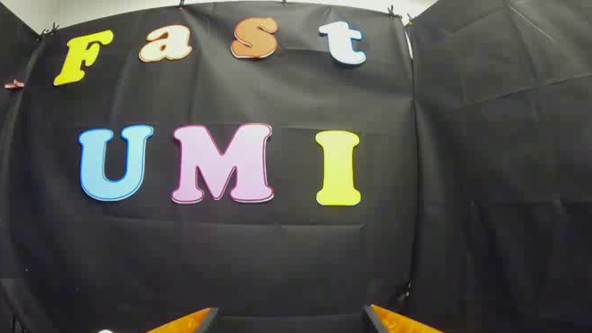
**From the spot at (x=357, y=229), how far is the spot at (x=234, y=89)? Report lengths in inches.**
30.4 in

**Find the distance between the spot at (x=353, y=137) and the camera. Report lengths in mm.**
1063 mm

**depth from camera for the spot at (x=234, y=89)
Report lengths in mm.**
1078 mm

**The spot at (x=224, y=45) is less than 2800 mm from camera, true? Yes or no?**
yes

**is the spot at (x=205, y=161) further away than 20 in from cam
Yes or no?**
yes

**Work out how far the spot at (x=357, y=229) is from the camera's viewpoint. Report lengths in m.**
1.008 m

